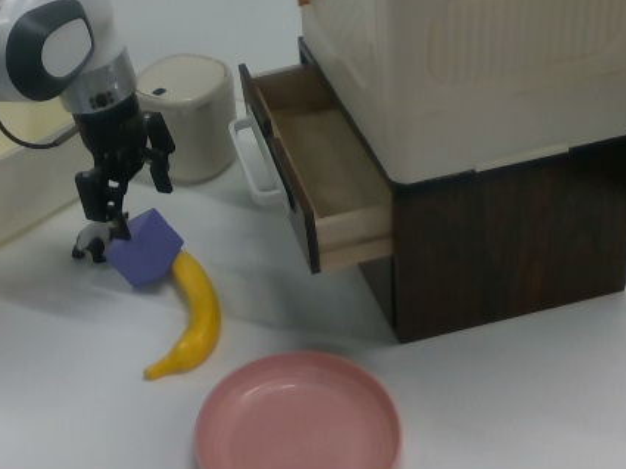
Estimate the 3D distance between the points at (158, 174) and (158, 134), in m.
0.051
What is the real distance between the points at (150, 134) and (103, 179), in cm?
9.0
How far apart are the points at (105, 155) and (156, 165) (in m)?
0.107
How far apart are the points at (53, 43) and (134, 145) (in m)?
0.217
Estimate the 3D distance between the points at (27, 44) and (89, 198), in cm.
22.4
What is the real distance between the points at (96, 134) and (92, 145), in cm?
1.7
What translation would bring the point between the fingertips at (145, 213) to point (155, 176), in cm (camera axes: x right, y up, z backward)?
1.1, 4.3, -2.1
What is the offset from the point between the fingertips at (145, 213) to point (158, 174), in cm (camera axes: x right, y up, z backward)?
1.5, 4.5, -1.6
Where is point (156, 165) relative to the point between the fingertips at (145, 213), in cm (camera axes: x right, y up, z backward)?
1.3, 5.6, -0.9
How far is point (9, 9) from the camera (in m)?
0.833
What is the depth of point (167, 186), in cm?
108.8
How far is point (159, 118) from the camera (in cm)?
105.6
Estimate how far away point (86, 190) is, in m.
0.980
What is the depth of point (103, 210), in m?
0.984
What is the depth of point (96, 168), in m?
0.985
